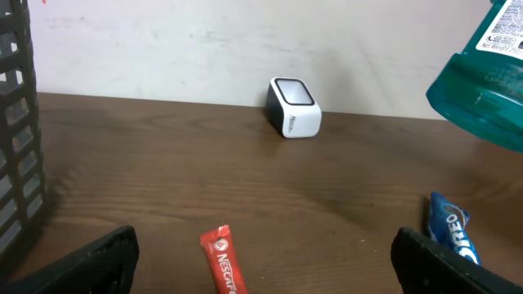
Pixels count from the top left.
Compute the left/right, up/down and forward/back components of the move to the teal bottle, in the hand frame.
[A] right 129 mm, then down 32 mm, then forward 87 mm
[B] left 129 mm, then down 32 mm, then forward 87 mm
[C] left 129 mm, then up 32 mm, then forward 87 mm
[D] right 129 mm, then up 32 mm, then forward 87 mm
D
